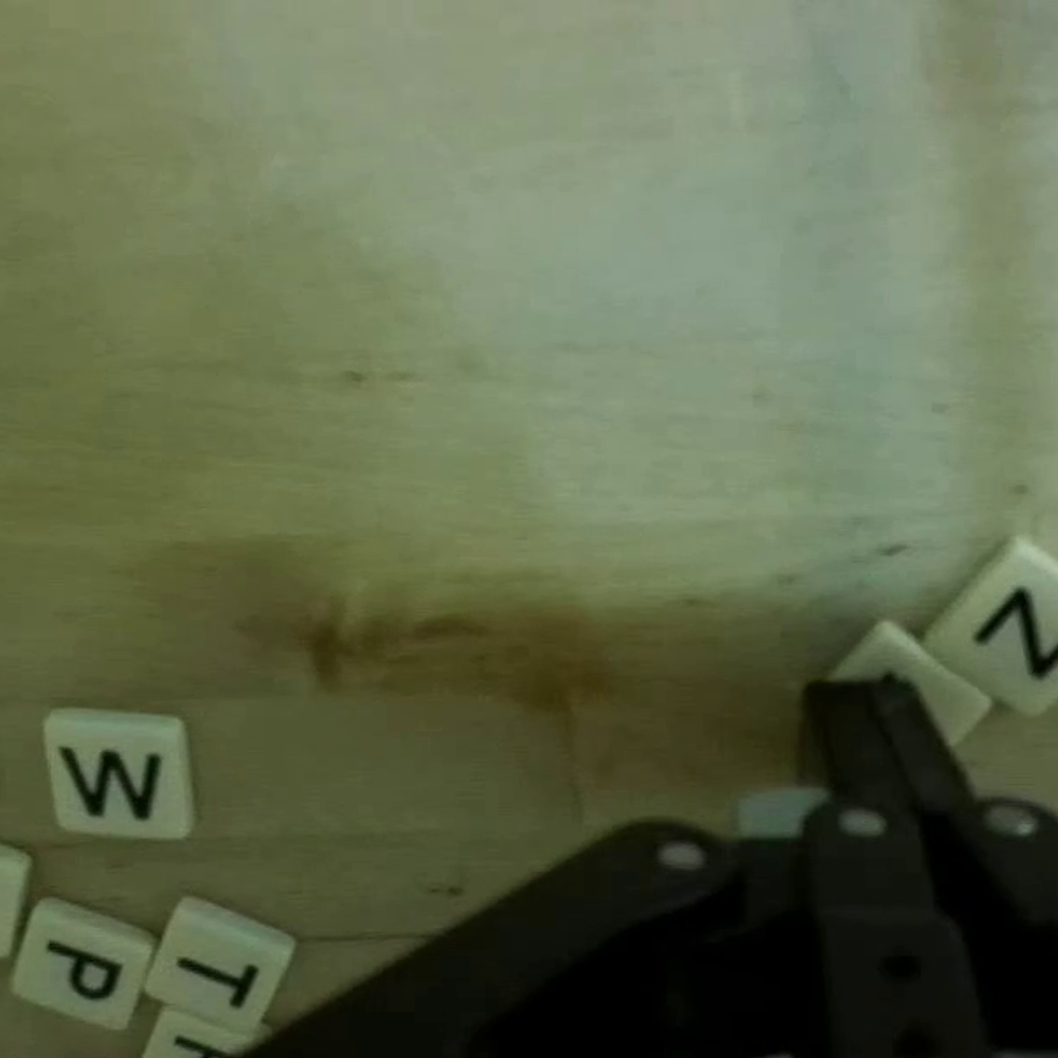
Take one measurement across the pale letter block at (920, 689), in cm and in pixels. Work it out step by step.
True size ≈ 2.0 cm
Opposite edges: (854, 645), (975, 726)
Size in the image = √((975 − 854)² + (726 − 645)²) = 146 px
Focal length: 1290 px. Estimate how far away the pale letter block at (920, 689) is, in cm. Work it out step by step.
Depth = focal length × true size / size in the image = 1290 × 2.0 / 146 = 17.7 cm
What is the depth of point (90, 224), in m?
0.15
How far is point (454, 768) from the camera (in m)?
0.18
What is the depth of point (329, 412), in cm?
15.9
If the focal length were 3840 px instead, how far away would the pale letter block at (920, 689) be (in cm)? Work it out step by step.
Depth = focal length × true size / size in the image = 3840 × 2.0 / 146 = 52.6 cm
